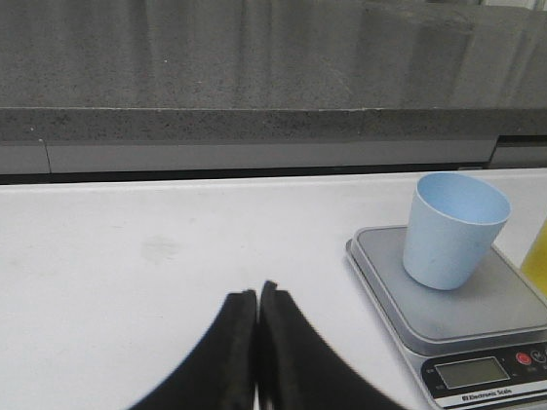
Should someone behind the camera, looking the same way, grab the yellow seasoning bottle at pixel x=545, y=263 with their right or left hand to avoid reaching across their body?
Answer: right
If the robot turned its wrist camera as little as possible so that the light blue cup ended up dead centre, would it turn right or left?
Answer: right
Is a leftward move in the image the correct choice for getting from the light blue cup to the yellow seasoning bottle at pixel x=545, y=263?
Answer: no
